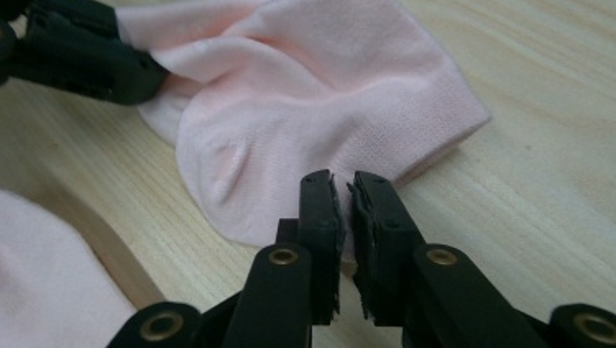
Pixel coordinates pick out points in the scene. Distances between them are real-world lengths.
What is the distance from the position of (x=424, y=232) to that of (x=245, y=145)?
0.060m

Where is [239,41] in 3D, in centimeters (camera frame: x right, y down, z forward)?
(-2.0, -3.9, 10.6)

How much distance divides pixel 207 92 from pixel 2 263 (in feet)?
0.334

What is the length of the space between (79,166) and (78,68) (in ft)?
0.145

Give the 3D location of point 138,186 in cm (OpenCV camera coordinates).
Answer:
(-6.1, 0.5, 13.0)

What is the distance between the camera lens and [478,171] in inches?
4.42

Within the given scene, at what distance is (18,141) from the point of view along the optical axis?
144 millimetres

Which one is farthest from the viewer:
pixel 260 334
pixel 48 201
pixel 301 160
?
pixel 48 201

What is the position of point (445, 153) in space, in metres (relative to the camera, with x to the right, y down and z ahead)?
(0.045, -0.007, 0.116)

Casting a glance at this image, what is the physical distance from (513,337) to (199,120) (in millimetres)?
88

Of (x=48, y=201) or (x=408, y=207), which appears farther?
(x=48, y=201)

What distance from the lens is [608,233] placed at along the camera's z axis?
10.2 cm

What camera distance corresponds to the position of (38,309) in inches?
4.81

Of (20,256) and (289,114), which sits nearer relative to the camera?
(289,114)

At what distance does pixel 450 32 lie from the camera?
5.03 inches

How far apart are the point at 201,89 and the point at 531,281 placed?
11.4 cm

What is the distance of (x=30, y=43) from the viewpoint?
9.6 cm

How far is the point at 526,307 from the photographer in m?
0.099

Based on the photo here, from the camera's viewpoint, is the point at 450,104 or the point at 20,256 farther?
the point at 20,256

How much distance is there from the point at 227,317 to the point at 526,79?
0.118 metres

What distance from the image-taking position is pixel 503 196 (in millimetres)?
109

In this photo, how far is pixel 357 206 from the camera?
0.082 m

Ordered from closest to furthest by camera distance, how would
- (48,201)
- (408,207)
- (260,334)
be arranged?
(260,334)
(408,207)
(48,201)
